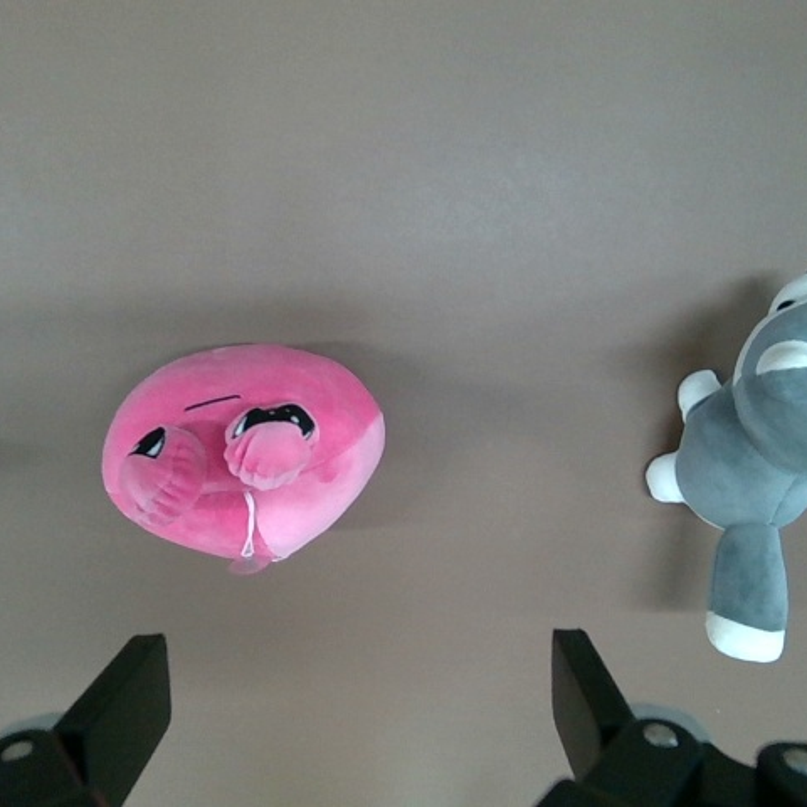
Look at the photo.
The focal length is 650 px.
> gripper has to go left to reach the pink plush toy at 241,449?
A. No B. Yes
B. Yes
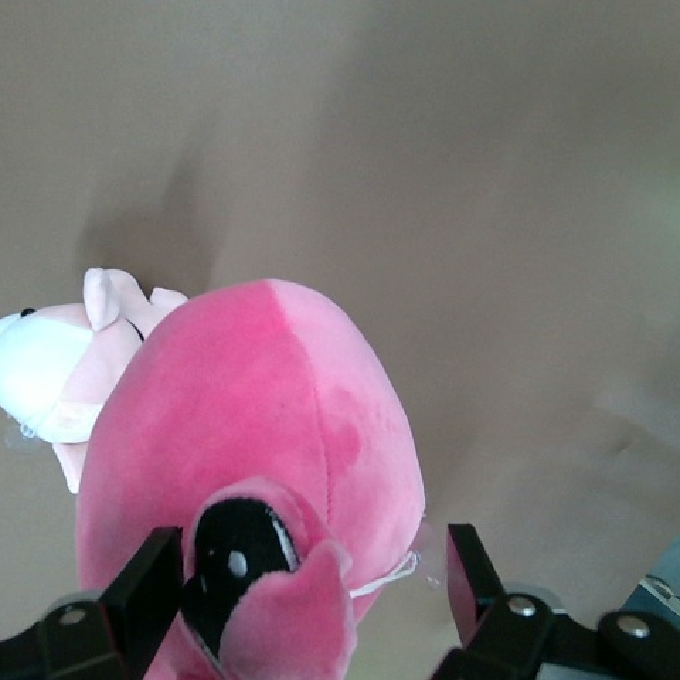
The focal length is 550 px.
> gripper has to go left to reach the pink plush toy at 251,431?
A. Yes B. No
A. Yes
